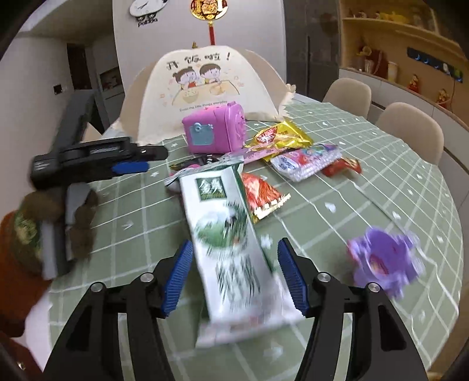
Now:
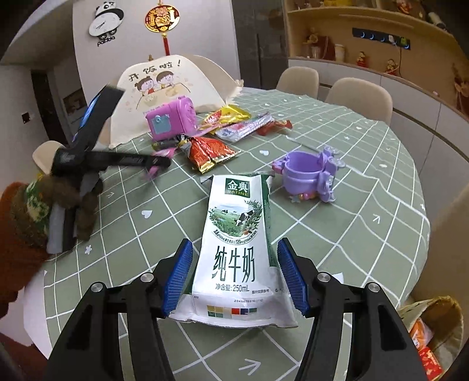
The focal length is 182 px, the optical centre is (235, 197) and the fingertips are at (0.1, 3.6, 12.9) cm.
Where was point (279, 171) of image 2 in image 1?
[356, 262]
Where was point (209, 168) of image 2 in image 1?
[261, 218]
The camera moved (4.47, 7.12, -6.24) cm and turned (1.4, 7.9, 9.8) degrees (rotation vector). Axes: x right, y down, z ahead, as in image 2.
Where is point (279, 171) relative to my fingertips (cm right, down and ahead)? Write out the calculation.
Match in image 1: (356, 262)
Lens distortion: too large to triangulate
Estimated depth ≈ 20.3 cm
Right of the camera ≈ 5.1 cm
Down from the camera ≈ -3.0 cm
From the fingertips = (right, down, depth) - fingertips = (5.1, -3.0, 20.3) - (0.1, 3.6, 12.9) = (5.0, -6.6, 7.4) cm
Is that point where the fingertips would close? no
